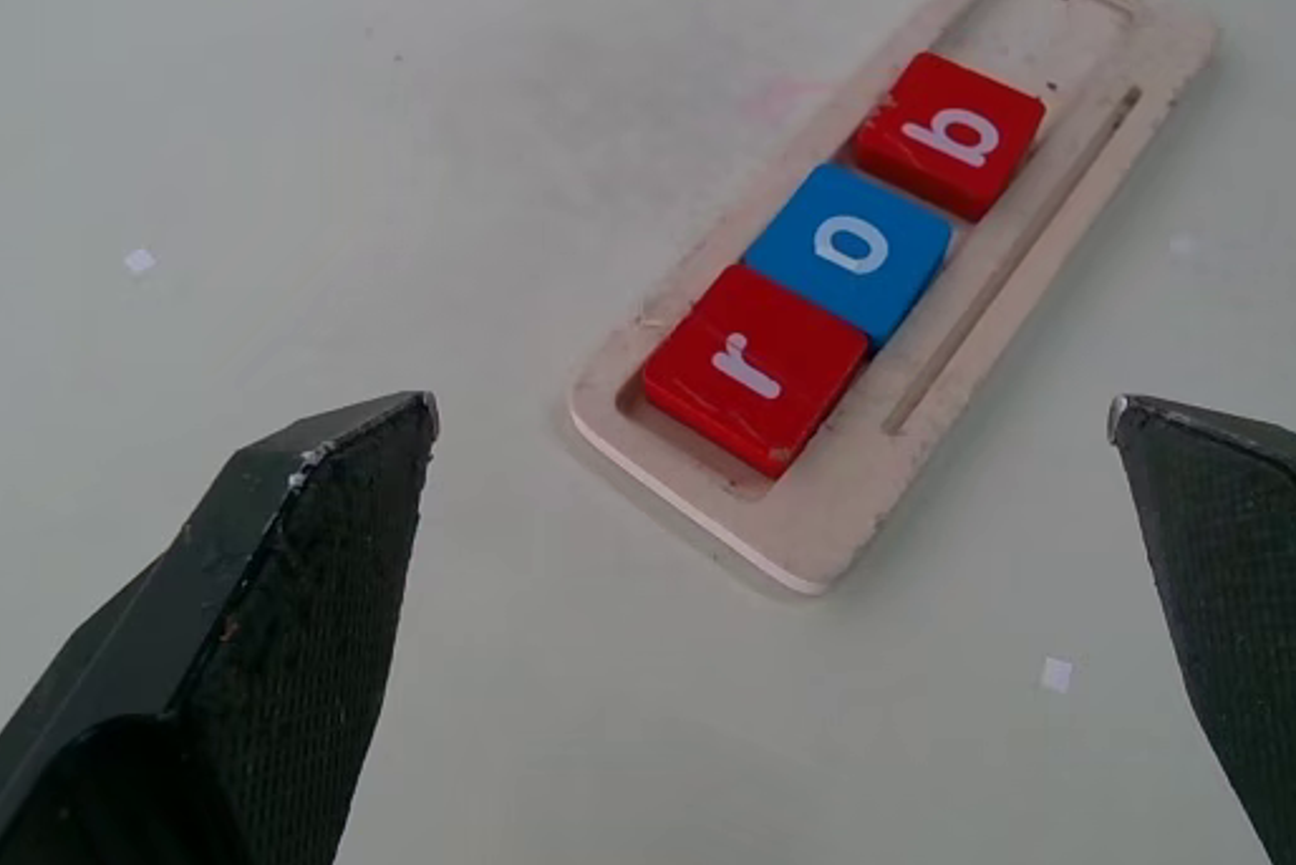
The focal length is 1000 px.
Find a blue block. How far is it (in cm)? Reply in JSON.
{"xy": [856, 248], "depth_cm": 18.9}
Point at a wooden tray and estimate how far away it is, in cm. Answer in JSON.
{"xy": [1035, 16], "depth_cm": 23.0}
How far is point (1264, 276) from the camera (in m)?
0.198
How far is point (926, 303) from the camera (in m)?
0.190
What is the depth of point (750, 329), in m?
0.180
